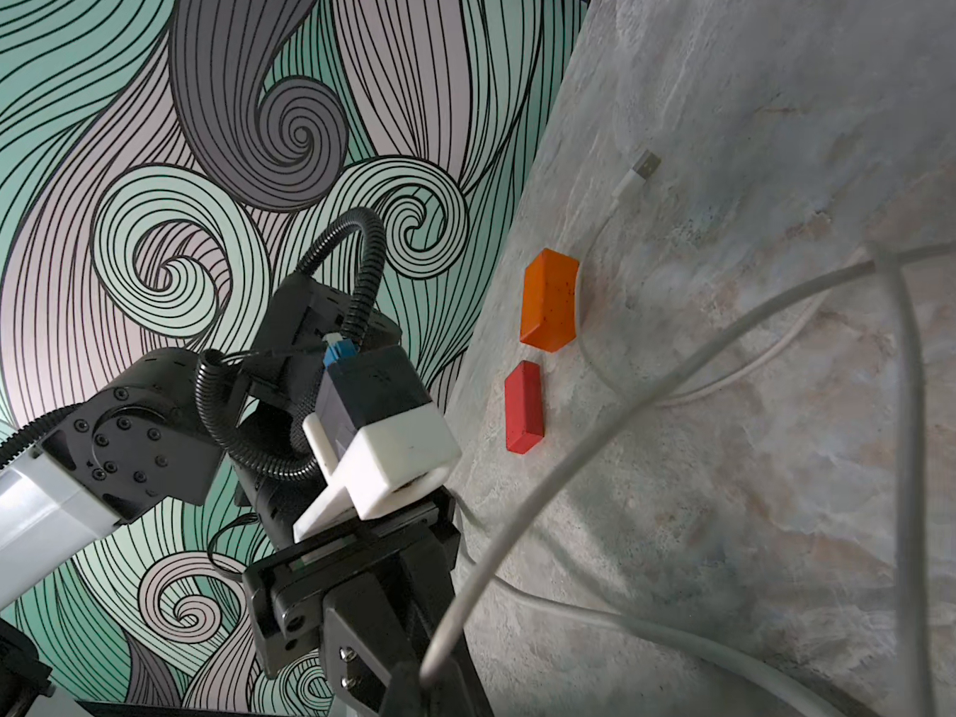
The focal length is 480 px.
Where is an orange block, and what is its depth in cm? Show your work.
Pixel: (549, 276)
Edge pixels: (546, 350), (552, 250)
Size in pixels = √((552 − 546)² + (350 − 250)²) = 100 px
True size ≈ 6.5 cm
Depth = focal length × true size / size in pixels = 480 × 6.5 / 100 = 31.2 cm
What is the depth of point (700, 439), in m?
0.204
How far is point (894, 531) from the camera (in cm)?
13.6
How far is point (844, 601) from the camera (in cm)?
14.3
